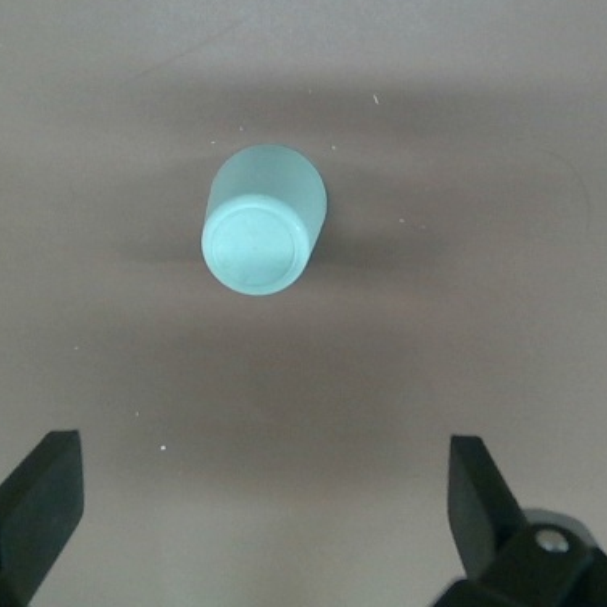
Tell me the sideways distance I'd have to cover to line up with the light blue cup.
Left by 0.4 inches.
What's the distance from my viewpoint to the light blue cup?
~12.6 inches.
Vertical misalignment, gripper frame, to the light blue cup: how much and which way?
Up by 2.1 inches.
